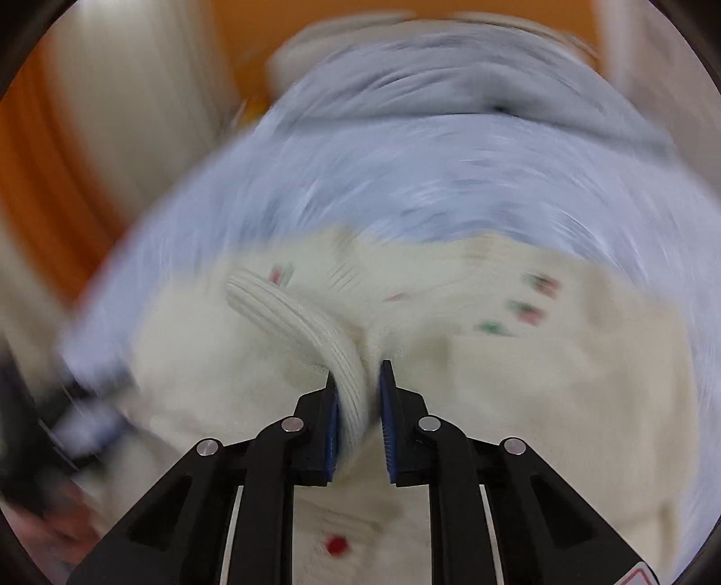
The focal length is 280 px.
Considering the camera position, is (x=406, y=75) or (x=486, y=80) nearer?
(x=486, y=80)

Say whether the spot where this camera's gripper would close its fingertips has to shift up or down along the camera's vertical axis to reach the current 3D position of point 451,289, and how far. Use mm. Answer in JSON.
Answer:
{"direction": "up", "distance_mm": 47}

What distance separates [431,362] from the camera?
0.586 ft

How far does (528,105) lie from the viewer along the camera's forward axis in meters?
0.509

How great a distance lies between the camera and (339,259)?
0.266 metres

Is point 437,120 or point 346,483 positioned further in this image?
point 437,120

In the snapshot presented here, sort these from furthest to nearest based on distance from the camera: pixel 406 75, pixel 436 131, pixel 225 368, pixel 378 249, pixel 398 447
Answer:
pixel 406 75 → pixel 436 131 → pixel 378 249 → pixel 225 368 → pixel 398 447

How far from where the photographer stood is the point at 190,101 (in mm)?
1087

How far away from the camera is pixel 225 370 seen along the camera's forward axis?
196 millimetres

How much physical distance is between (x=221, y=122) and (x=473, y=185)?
194.6 cm

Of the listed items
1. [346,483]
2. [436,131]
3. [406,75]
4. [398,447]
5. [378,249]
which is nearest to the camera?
[398,447]

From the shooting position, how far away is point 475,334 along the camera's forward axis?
0.187 metres

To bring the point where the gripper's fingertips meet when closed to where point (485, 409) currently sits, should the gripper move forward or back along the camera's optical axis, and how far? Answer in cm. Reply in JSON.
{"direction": "forward", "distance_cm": 2.1}

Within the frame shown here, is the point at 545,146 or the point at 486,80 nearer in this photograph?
the point at 545,146

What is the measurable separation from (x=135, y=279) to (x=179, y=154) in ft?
4.173

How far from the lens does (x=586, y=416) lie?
5.06 inches

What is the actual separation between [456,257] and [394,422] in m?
0.192

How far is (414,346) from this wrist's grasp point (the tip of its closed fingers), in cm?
6.9

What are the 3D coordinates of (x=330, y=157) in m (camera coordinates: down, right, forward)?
(-0.277, -0.059, 0.480)

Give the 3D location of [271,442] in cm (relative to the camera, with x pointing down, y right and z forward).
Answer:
(4.0, -2.6, 7.0)

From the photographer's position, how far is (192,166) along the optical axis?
125.1cm

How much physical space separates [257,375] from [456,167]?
0.392 meters

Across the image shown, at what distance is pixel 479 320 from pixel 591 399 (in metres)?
0.106

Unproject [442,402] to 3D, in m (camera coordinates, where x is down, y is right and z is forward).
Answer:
(0.061, 0.049, 0.159)

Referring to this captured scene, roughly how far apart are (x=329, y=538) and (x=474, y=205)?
0.346m

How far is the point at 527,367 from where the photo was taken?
0.533ft

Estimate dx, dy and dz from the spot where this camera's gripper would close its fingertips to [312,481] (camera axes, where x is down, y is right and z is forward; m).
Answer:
(0.014, -0.015, -0.063)
